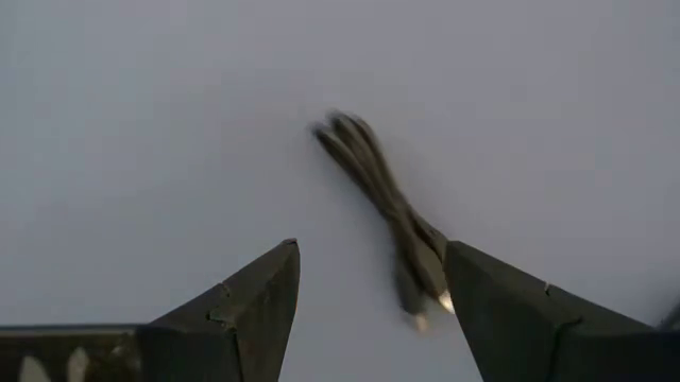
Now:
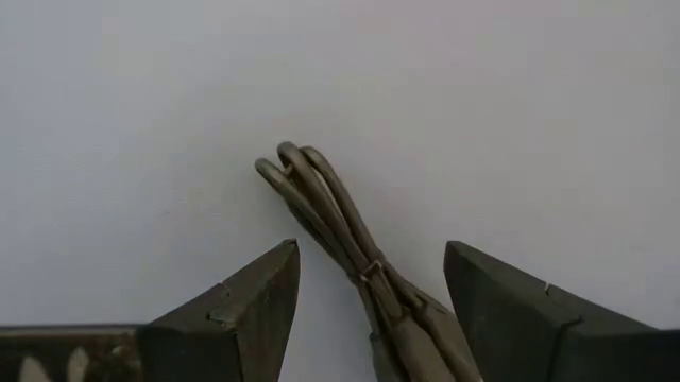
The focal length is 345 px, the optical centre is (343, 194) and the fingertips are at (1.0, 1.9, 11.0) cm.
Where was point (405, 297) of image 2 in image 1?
[421, 229]
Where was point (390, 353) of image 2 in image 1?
[408, 269]
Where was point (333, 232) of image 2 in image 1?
[369, 180]
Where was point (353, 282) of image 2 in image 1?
[381, 215]
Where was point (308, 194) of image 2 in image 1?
[355, 152]
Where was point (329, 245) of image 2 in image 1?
[366, 189]
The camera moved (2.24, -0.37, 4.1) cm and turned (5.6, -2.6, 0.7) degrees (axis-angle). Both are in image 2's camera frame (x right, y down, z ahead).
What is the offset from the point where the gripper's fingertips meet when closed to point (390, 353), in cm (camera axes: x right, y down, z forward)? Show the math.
Match in image 1: (408, 269)
Lens distortion: small
Corrected for the turn = (408, 269) rotated by (-5.6, 2.6, -0.7) degrees = (428, 305)
Shift in y = 305 - 353 = -48 px
Pixels from centre = 305 - 194 = 111 px
Depth = (focal length * move down - pixels from centre * move ahead) / shift = (345 * (-0.37) - 111 * 4.1) / (-48) = (-127.65 - 455.1) / (-48) = -582.75 / (-48) = 12.1 cm
Right of the camera = (x - centre x) * depth / focal length = (390 - 343) * 12.1 / 345 = 1.6 cm
Down from the camera = (y - centre y) * depth / focal length = (353 - 194) * 12.1 / 345 = 5.6 cm
From the fingertips = (right, down, depth) - fingertips = (1.6, 5.6, 12.1) - (1.0, 1.9, 11.0) = (0.6, 3.7, 1.1) cm
Between the fingers? no
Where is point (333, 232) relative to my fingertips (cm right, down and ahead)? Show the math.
Match in image 1: (369, 180)
Lens distortion: small
Corrected for the turn = (369, 180) rotated by (-5.6, 2.6, -0.7) degrees = (385, 213)
Shift in x = 385 - 333 = 52 px
Pixels from centre = 385 - 343 = 42 px
Depth = (focal length * move right - pixels from centre * move ahead) / shift = (345 * 2.24 - 42 * 4.1) / 52 = (772.8 - 172.2) / 52 = 600.6 / 52 = 11.6 cm
Right of the camera = (x - centre x) * depth / focal length = (333 - 343) * 11.6 / 345 = -0.3 cm
Down from the camera = (y - centre y) * depth / focal length = (232 - 194) * 11.6 / 345 = 1.3 cm
From the fingertips = (right, down, depth) - fingertips = (-0.3, 1.3, 11.6) - (1.0, 1.9, 11.0) = (-1.3, -0.6, 0.6) cm
Between the fingers? maybe
